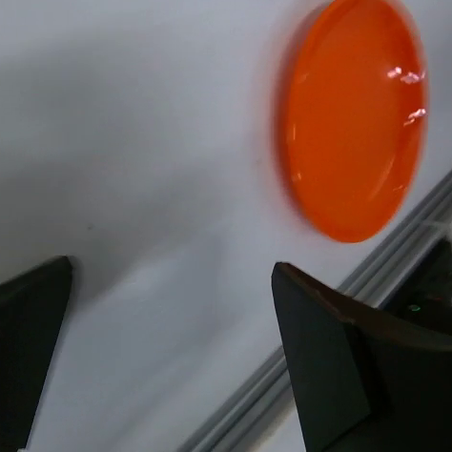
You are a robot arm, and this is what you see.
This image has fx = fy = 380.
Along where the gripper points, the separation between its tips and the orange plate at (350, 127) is 132 mm.
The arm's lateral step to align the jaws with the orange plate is 118 mm right.
